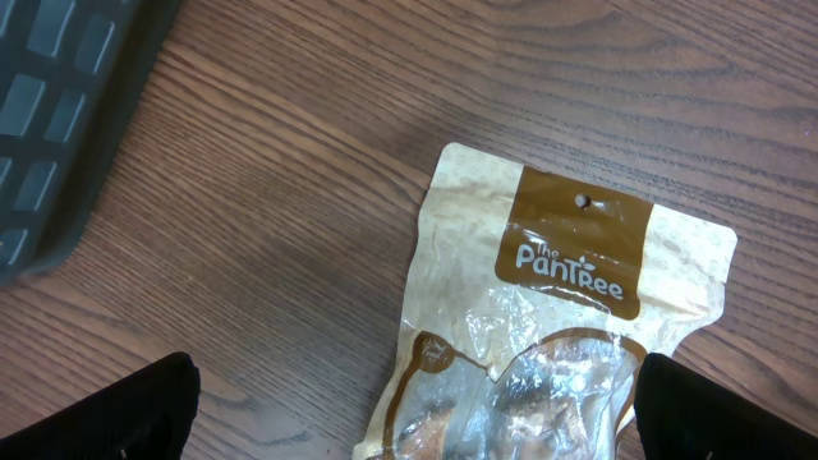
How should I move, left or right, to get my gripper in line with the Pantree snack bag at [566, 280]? right
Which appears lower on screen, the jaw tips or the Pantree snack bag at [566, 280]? the jaw tips
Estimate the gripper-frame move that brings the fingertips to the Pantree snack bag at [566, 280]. 2.9 inches right, 1.4 inches down, 3.8 inches forward
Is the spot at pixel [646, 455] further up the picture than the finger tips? no
